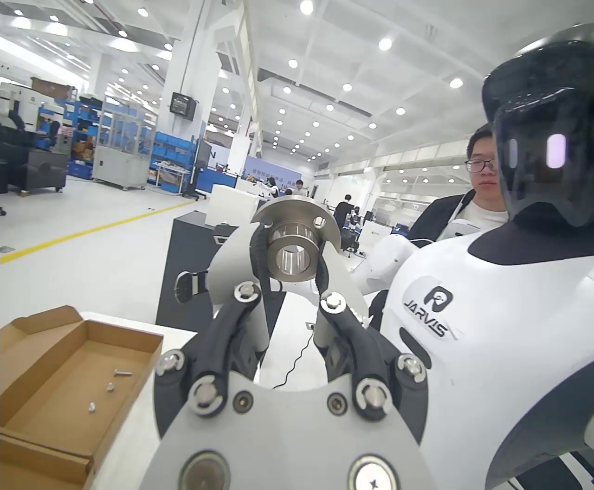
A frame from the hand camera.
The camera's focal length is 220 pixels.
From the viewpoint of this photo, the point at (459,461) is 0.22 m away.
Depth comparison of the point at (243,22) and the point at (119,274): the farther is the point at (243,22).
From the viewpoint of this photo, the point at (115,61) is 5.63 m away.
The actual distance between the point at (459,461) and the point at (243,22) is close to 6.87 m.
Of the two, the point at (399,313) and the point at (186,138), the one nearest the camera is the point at (399,313).
As far as I can tell, the point at (168,108) is 5.00 m from the camera.
distance from the point at (168,108) to the point at (186,138) is roughly 0.74 m
